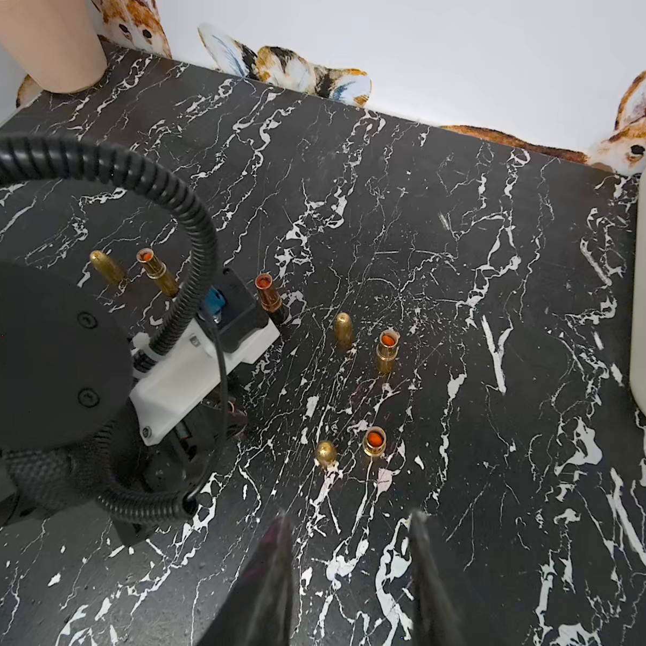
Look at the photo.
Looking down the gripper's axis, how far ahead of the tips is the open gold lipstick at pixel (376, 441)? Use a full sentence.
Measured along the approach axis, the fingertips are short of the open gold lipstick at pixel (376, 441) by 16cm.

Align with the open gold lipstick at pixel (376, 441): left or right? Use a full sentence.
Relative to the gripper, the open gold lipstick at pixel (376, 441) is on the right.

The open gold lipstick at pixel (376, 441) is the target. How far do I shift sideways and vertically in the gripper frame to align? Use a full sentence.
In the end effector's frame, pointing the fingers straight at the open gold lipstick at pixel (376, 441) calls for a shift of 2cm right and 12cm down.

